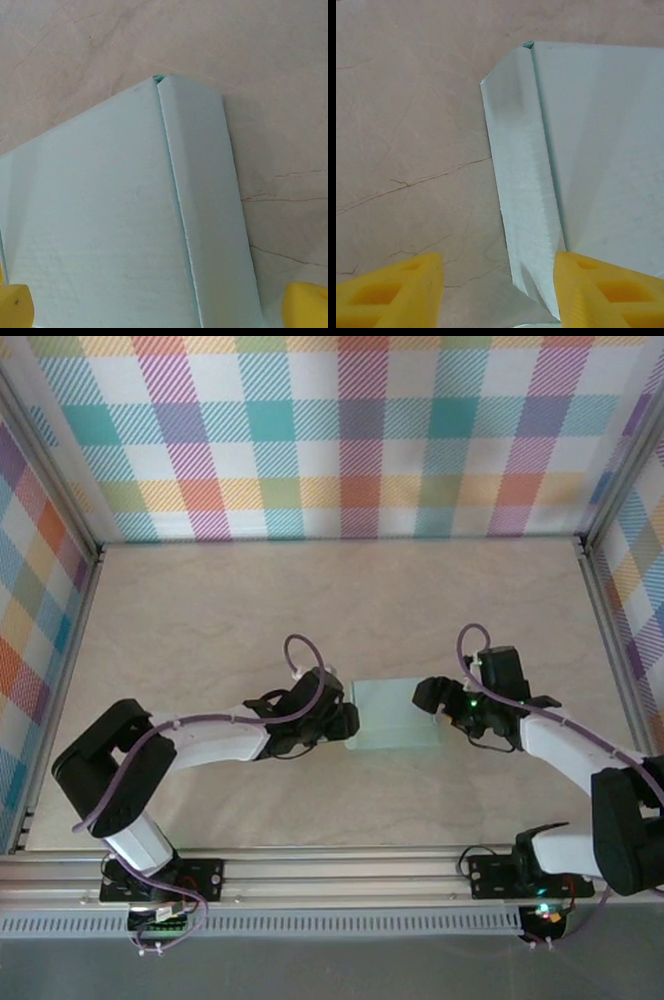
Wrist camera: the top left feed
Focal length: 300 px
Input: sideways offset the box at (93,230) vs gripper
I need it in cm.
Output: left 2.6
Input: Report the distance the box at (93,230) lies ahead of the fingertips along the gripper's heading. I need it in cm. Leave out the unit.
Output: 4.0
